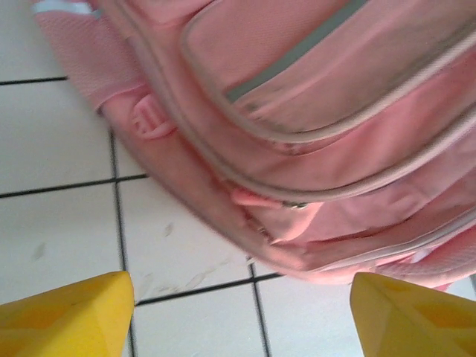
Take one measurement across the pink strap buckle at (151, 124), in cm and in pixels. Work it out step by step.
True span ≈ 3.1 cm
Edges: (136, 104), (161, 137)
Span in the image = √((161 − 136)² + (137 − 104)²) = 41 px
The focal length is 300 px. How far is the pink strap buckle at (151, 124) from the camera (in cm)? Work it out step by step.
Depth = focal length × true span ÷ span in the image = 300 × 3.1 ÷ 41 = 22.7 cm
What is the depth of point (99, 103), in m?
0.223
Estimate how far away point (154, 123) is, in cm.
21.9
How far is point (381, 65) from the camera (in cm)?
15.3
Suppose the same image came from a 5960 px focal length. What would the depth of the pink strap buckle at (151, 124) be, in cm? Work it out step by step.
Depth = focal length × true span ÷ span in the image = 5960 × 3.1 ÷ 41 = 450.6 cm
